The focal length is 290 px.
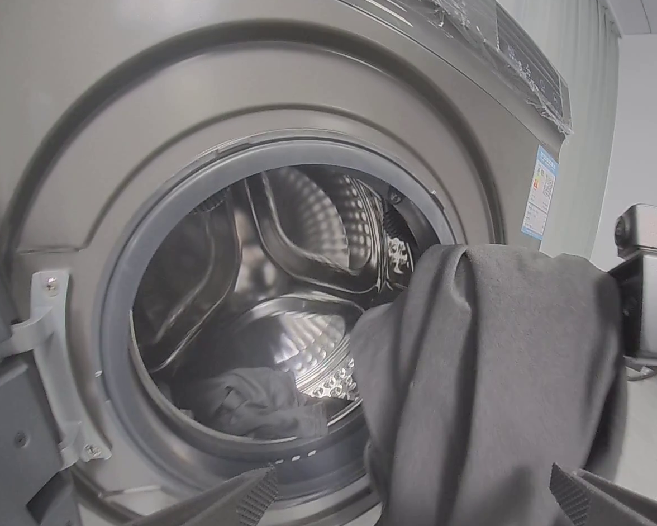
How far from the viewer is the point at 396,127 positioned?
21.6 cm

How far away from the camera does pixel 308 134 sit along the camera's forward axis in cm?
18.8

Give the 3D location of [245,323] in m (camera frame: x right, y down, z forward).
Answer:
(-0.136, 0.093, 0.470)

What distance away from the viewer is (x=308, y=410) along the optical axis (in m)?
0.348

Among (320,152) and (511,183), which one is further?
(511,183)

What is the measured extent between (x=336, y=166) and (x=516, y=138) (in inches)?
8.28

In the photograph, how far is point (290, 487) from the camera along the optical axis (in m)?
0.239

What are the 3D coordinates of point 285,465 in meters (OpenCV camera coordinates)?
(-0.058, 0.212, 0.270)

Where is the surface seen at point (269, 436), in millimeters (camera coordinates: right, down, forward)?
(-81, 203, 316)

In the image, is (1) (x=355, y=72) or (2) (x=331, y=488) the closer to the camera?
(1) (x=355, y=72)

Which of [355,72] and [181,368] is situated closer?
[355,72]

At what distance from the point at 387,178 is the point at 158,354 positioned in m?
0.433

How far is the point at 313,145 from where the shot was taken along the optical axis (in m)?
0.189

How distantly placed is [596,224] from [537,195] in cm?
222.5

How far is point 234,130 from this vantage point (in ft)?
0.570

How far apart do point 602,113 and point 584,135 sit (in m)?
0.436

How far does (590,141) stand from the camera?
136.2 centimetres

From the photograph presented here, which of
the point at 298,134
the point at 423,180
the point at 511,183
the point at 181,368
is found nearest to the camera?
the point at 298,134

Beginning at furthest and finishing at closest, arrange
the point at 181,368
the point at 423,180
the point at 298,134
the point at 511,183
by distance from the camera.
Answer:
the point at 181,368 → the point at 511,183 → the point at 423,180 → the point at 298,134

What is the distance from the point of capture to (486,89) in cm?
23.0

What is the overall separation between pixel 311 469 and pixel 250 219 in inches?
14.00

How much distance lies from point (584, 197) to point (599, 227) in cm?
49.3

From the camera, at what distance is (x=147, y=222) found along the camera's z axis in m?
0.159
